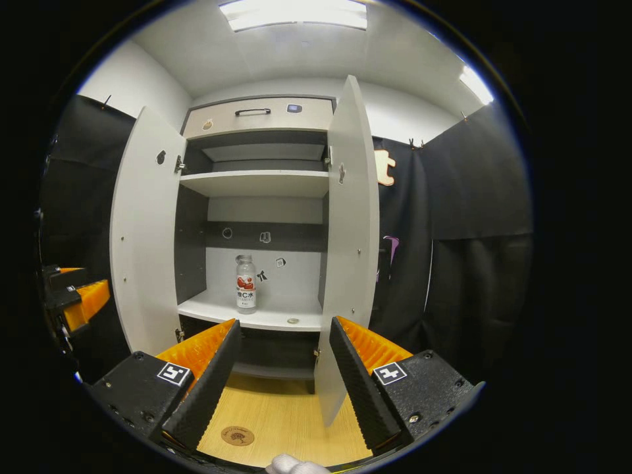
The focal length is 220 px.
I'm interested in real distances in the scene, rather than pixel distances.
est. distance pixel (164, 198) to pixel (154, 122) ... 10.4 in.
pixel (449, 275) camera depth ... 42.1 in.
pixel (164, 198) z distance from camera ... 18.6 in.
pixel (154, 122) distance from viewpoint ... 13.8 in.
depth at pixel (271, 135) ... 21.1 in.
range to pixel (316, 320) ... 21.7 in.
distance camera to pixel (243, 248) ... 29.9 in.
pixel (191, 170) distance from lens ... 23.2 in.
